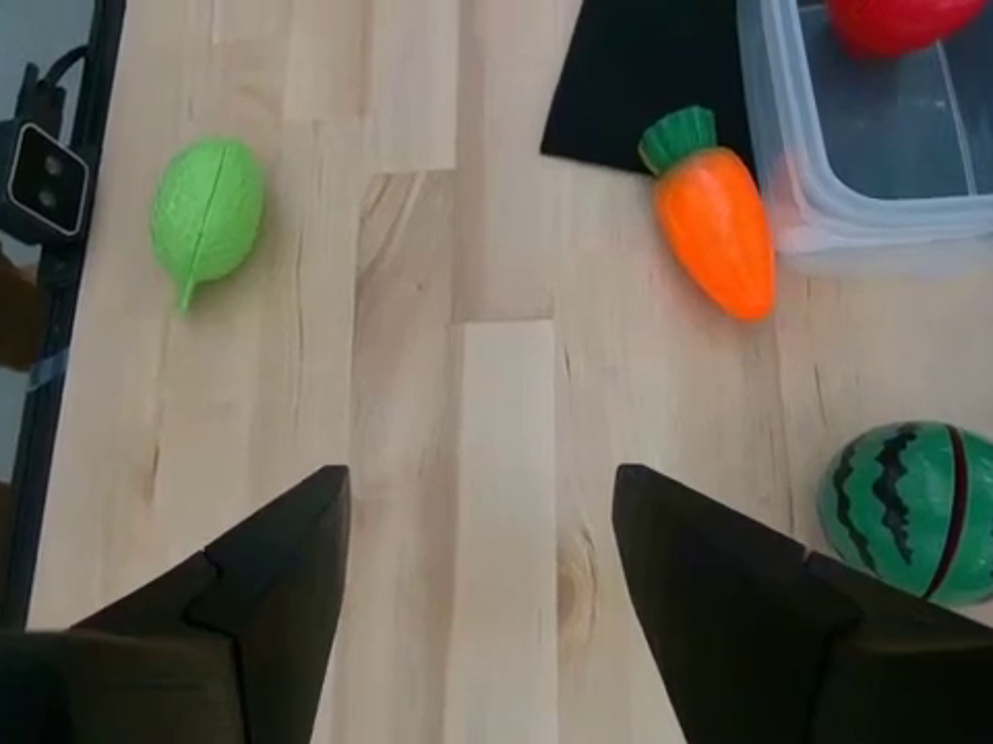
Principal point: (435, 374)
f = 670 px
To reach the toy carrot, what x, y, z offset in inches should be added to the fingertip position? Axes are the camera's: x forward, y right, z down.
(5.9, 3.9, -3.2)
Work out the vector from the gripper's fingertips to the watermelon ball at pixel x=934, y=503, giving x, y, z in inches along the camera axes x forward, y right, z down.
(3.6, 5.6, 0.8)
